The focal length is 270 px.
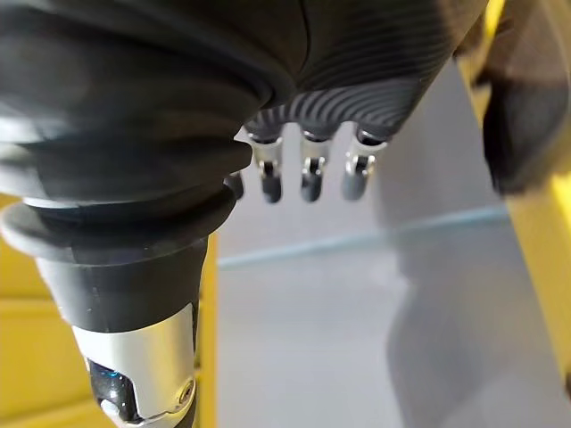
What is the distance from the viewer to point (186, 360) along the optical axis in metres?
0.09

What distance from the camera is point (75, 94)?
0.04 m

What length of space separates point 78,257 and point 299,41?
0.219 feet

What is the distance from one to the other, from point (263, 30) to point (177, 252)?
5.4cm

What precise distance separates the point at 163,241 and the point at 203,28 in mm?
42

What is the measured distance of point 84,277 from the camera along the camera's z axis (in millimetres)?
68

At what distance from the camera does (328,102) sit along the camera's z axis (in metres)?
0.09

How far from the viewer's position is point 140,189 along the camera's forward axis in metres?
0.05

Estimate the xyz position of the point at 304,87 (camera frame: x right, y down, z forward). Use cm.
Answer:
(0.8, -4.1, 8.0)

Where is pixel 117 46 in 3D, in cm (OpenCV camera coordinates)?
(-2.5, -2.8, 4.2)

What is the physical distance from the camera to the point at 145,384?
87mm

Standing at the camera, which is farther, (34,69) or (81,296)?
(81,296)

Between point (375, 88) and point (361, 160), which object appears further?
point (361, 160)

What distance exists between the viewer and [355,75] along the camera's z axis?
78 millimetres

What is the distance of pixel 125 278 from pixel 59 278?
0.02 meters

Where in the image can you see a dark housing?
(525, 106)

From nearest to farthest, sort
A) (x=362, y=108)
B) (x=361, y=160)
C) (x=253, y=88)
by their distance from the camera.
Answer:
(x=253, y=88), (x=362, y=108), (x=361, y=160)

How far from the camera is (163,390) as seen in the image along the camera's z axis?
91 millimetres
